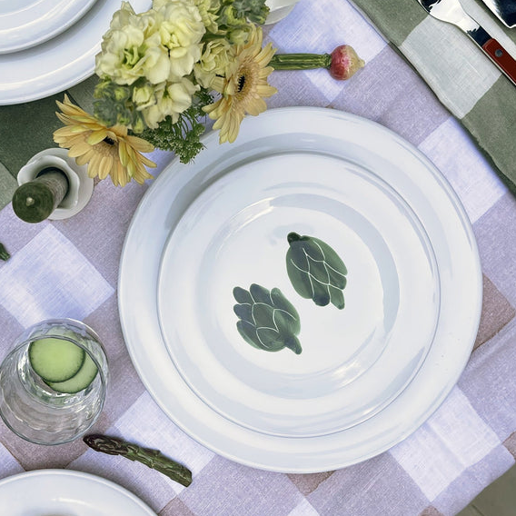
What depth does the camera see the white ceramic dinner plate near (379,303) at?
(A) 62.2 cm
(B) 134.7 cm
(A) 62.2 cm
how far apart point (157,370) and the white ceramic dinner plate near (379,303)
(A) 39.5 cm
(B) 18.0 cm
(B) 18.0 cm
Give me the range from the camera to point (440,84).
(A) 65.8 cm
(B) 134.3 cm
(A) 65.8 cm
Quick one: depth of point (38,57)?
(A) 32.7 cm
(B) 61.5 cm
(B) 61.5 cm
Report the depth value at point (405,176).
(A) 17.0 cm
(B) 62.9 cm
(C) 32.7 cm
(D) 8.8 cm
(B) 62.9 cm
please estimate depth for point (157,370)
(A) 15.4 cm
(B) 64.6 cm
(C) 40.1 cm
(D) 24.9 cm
(B) 64.6 cm
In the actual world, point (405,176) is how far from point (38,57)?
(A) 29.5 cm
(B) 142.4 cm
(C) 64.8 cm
(A) 29.5 cm
